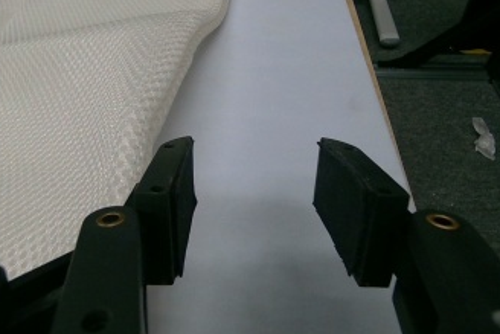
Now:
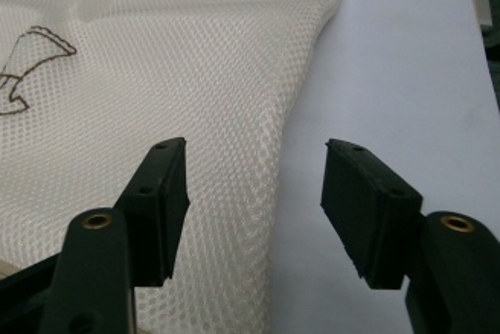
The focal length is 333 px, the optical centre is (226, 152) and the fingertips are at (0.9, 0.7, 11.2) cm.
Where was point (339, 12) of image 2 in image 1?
[225, 22]
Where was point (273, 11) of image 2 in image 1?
[145, 23]
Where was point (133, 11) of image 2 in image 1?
[8, 42]
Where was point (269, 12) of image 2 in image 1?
[140, 25]
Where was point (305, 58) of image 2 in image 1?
[176, 64]
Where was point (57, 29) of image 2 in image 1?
out of view
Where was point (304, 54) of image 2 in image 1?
[173, 59]
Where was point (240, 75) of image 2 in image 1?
[111, 89]
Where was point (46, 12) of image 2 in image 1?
out of view
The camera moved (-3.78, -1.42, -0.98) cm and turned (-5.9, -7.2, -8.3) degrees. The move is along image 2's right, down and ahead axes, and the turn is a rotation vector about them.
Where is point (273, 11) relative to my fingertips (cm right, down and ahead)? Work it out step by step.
Match in image 1: (145, 23)
Lens distortion: small
With the camera's turn undone = (145, 23) rotated by (5.9, 7.2, 8.3) degrees = (208, -23)
Disparity in x = 208 - 273 = -65 px
Pixels from centre = 208 - 226 = -18 px
Depth = (focal length * move right - pixels from centre * move ahead) / disparity = (333 * (-3.78) - (-18) * (-0.98)) / (-65) = (-1258.74 - 17.64) / (-65) = -1276.38 / (-65) = 19.6 cm
Right of the camera = (x - centre x) * depth / focal length = (273 - 226) * 19.6 / 333 = 2.8 cm
Down from the camera = (y - centre y) * depth / focal length = (11 - 152) * 19.6 / 333 = -8.3 cm
From the fingertips = (right, down, depth) - fingertips = (2.8, -8.3, 19.6) - (0.9, 0.7, 11.2) = (1.9, -9.0, 8.4) cm
If I closed now, would that point be between the fingertips? no
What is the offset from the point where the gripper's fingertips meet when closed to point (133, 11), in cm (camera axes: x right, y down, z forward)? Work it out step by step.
Match in image 1: (8, 42)
Lens distortion: small
With the camera's turn undone = (8, 42) rotated by (5.9, 7.2, 8.3) degrees = (75, -16)
Disparity in x = 75 - 133 = -58 px
Pixels from centre = 75 - 226 = -151 px
Depth = (focal length * move right - pixels from centre * move ahead) / disparity = (333 * (-3.78) - (-151) * (-0.98)) / (-58) = (-1258.74 - 147.98) / (-58) = -1406.72 / (-58) = 24.3 cm
Right of the camera ~ -6.9 cm
Down from the camera ~ -10.4 cm
From the fingertips = (right, down, depth) - fingertips = (-6.9, -10.4, 24.3) - (0.9, 0.7, 11.2) = (-7.8, -11.1, 13.1) cm
If I closed now, would that point be between the fingertips? no
